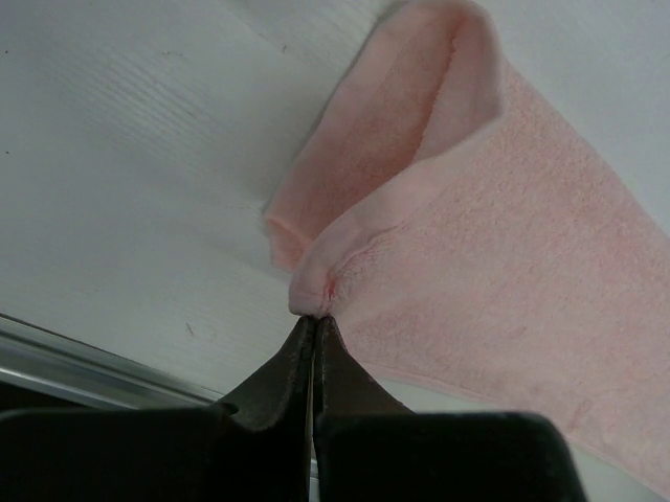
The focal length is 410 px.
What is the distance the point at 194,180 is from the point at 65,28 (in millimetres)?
72

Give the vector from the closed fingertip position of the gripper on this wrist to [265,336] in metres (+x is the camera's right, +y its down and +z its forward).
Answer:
(-0.036, 0.023, 0.089)

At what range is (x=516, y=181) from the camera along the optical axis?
0.210 m

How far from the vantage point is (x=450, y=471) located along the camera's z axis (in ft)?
0.101

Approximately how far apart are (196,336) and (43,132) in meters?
0.122

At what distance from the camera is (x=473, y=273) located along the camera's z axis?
233 millimetres

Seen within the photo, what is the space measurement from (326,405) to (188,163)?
14.5 centimetres

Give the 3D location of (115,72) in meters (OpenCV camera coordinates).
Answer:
(-0.090, -0.073, 0.161)

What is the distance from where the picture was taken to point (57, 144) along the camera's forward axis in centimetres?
17.0

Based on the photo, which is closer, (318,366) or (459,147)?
(318,366)

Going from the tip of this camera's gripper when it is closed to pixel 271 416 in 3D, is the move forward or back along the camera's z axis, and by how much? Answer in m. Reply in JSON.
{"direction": "back", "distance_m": 0.082}

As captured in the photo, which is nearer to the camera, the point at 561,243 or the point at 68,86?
the point at 68,86

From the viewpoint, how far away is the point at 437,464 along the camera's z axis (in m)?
0.031

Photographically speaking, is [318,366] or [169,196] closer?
[318,366]

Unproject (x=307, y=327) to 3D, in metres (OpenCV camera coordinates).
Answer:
(-0.011, 0.023, 0.129)

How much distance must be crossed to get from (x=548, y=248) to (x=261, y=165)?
16.8 cm

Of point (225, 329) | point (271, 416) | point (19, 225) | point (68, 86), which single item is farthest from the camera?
point (225, 329)

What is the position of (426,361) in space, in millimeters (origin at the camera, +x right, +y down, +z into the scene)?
(54, 68, 260)

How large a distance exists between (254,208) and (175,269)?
5.3 centimetres

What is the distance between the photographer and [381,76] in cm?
17.9

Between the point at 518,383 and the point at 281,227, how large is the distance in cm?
20.8

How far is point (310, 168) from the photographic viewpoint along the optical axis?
0.193m

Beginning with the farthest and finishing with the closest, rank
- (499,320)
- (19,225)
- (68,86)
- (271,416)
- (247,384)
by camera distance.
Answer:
(499,320) → (19,225) → (68,86) → (247,384) → (271,416)

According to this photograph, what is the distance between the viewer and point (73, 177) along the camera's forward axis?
17.8 centimetres

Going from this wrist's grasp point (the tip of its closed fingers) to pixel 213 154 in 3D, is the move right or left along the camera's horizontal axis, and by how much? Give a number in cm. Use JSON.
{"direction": "left", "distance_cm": 5.0}

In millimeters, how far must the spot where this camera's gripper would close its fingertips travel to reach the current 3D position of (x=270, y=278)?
78

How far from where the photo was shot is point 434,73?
181 millimetres
